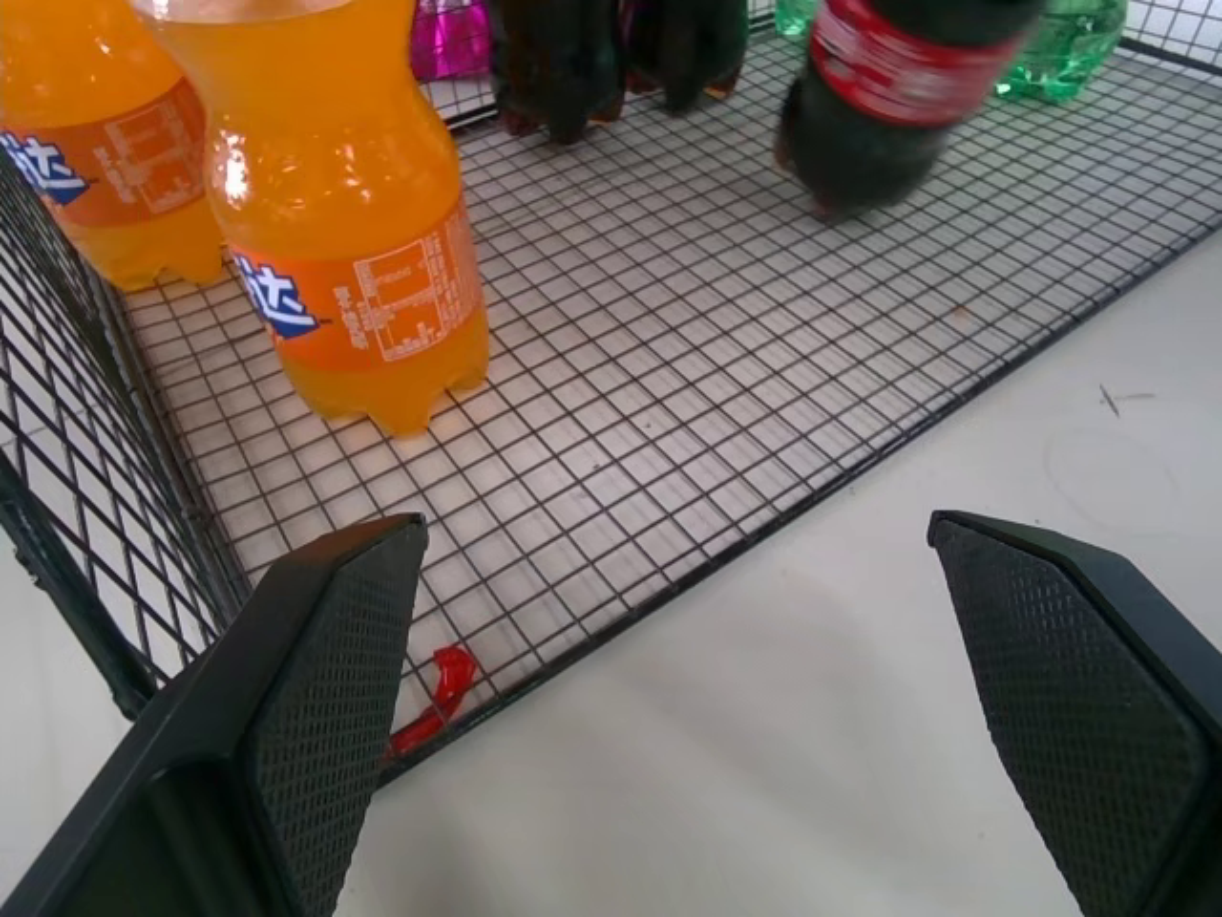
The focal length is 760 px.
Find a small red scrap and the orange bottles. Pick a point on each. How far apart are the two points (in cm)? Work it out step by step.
Small red scrap: pixel (438, 690), depth ≈ 17.8 cm
Orange bottles: pixel (356, 222), depth ≈ 17.7 cm
Gap in the image plane ≈ 11.2 cm
Depth gap = 17.8 - 17.7 = 0.1 cm
Total distance = √(gap in the image plane² + depth gap²) = √(11.2² + 0.1²) = 11.2 cm
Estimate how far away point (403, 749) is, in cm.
17.0
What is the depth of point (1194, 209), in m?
0.300
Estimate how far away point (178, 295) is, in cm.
28.2
